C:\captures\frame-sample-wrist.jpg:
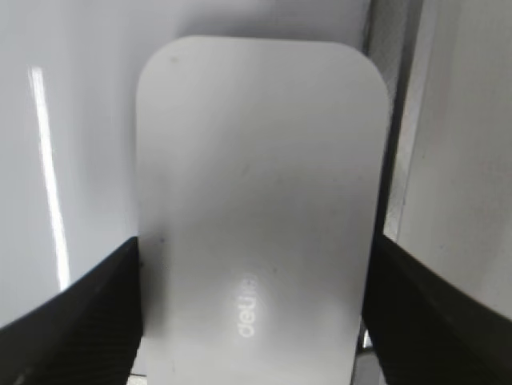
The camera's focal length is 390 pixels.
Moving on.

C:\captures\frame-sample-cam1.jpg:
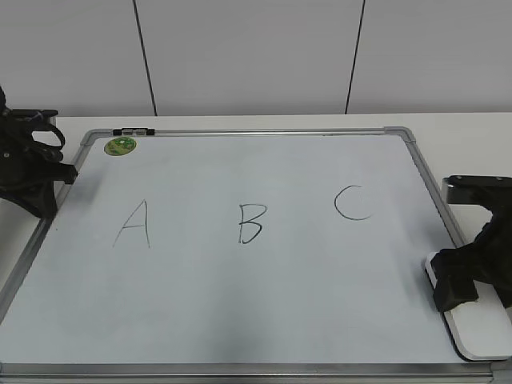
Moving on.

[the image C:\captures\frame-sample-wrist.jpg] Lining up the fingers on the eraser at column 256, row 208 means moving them 0 mm right and 24 mm up.
